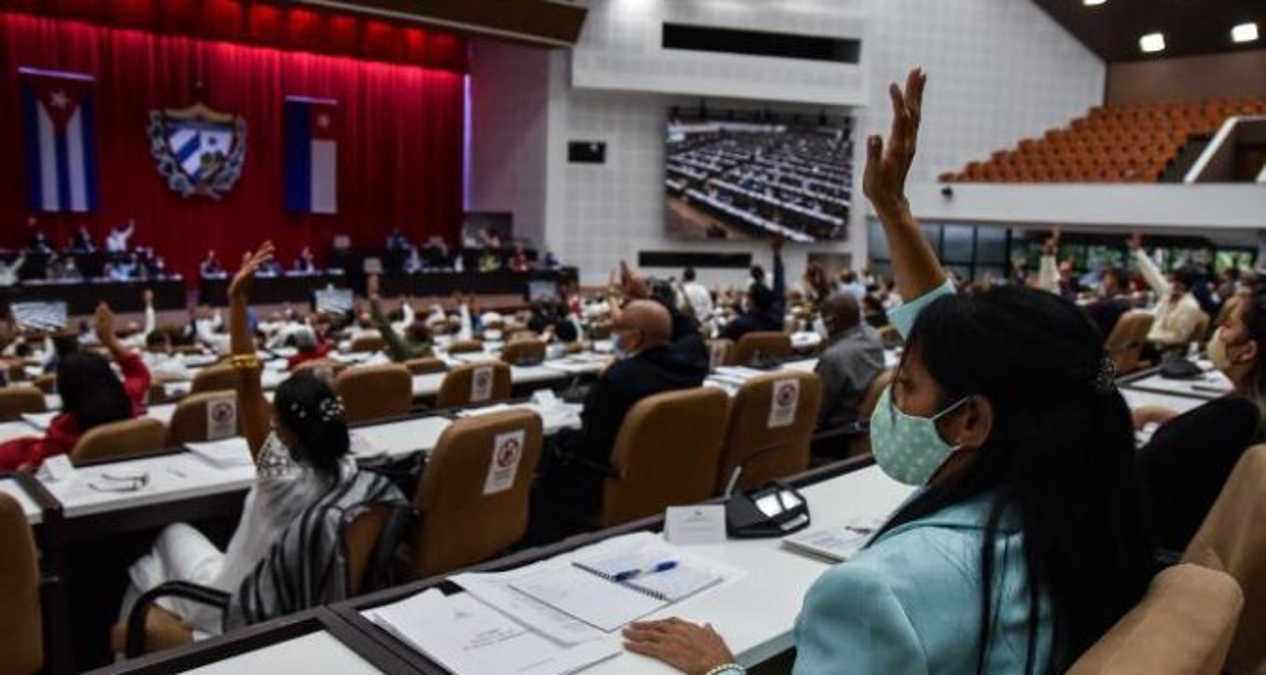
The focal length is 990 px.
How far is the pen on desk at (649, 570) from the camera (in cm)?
199.5
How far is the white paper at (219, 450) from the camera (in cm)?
330.7
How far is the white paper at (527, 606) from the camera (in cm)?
180.0
